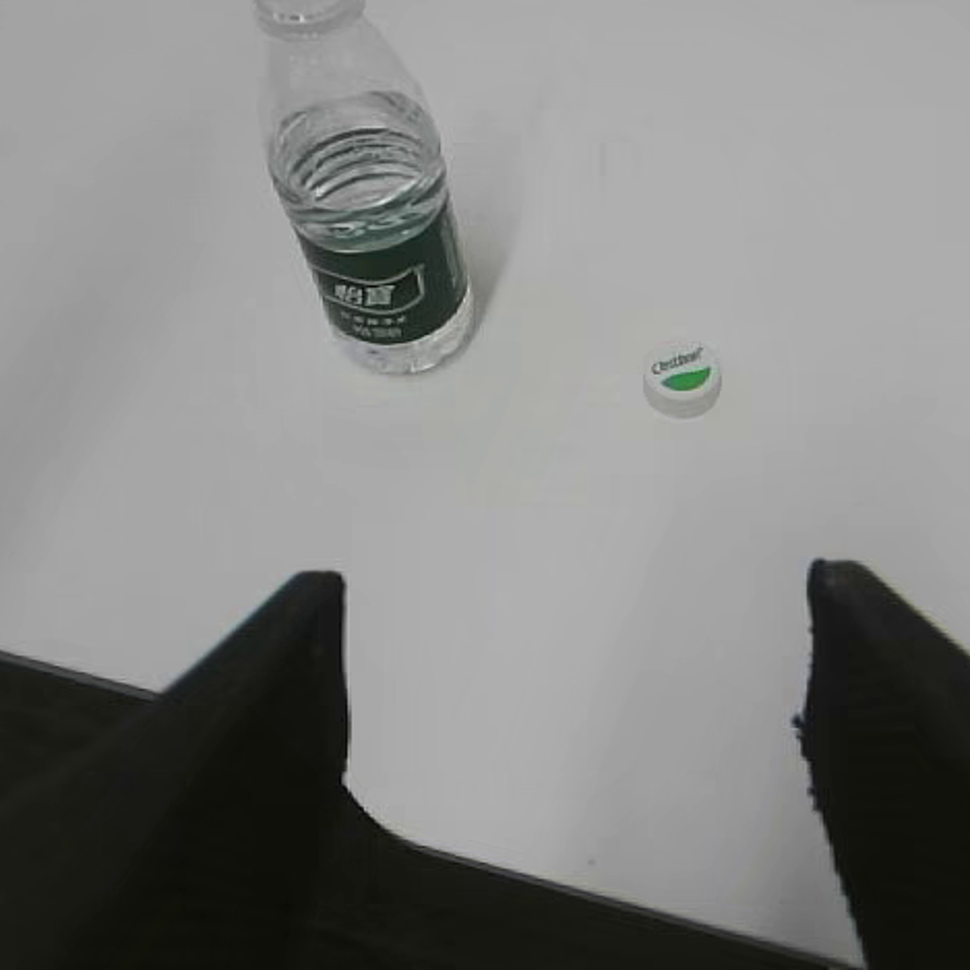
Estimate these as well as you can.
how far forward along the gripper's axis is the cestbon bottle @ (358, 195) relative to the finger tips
24.4cm

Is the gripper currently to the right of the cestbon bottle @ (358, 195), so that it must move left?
yep

